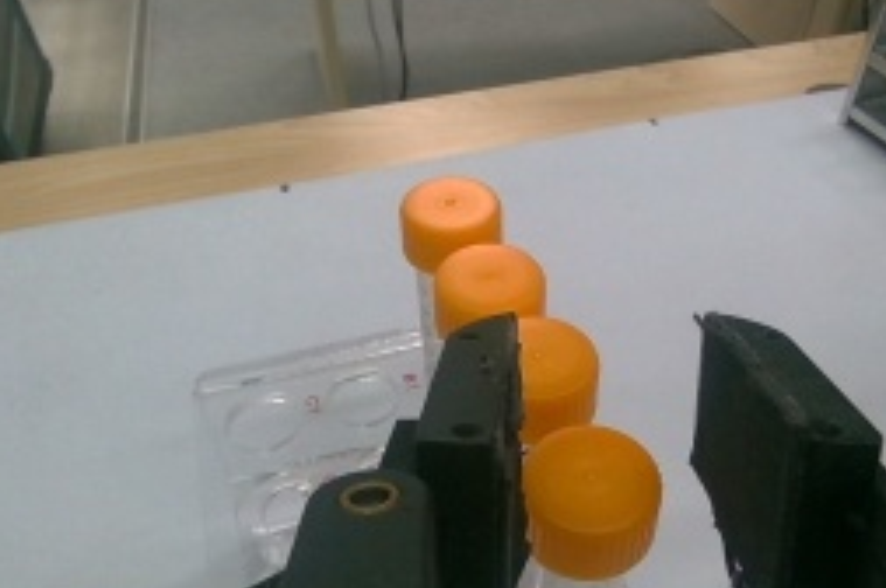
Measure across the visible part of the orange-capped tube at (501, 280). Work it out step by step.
True size ≈ 2.0 cm
Endpoints: (436, 295), (542, 271)
Size in pixels = √((542 − 436)² + (295 − 271)²) = 109 px
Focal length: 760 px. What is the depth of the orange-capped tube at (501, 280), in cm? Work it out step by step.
Distance = focal length × true size ÷ size in pixels = 760 × 2.0 ÷ 109 = 13.9 cm
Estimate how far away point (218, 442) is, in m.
0.18
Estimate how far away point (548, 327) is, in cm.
13.0
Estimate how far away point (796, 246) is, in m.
0.34
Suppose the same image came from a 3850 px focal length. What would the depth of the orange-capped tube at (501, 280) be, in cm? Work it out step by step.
Distance = focal length × true size ÷ size in pixels = 3850 × 2.0 ÷ 109 = 70.6 cm
